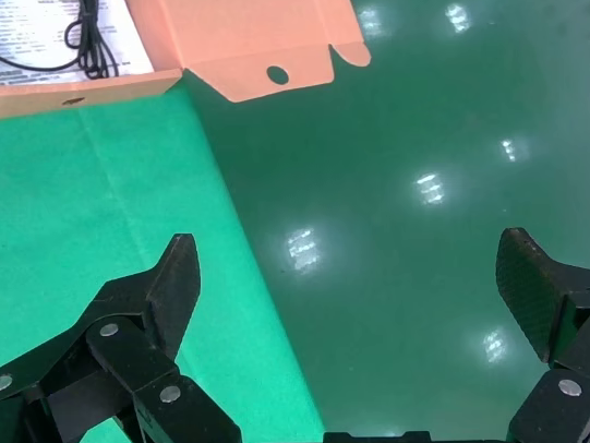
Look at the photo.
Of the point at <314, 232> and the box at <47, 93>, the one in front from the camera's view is the box at <47, 93>.
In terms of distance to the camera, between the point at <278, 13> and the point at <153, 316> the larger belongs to the point at <278, 13>.
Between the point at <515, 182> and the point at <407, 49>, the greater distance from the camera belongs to the point at <515, 182>.
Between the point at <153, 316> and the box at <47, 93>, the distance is 12.6 inches.
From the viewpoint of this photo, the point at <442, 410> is 23.6 inches away.
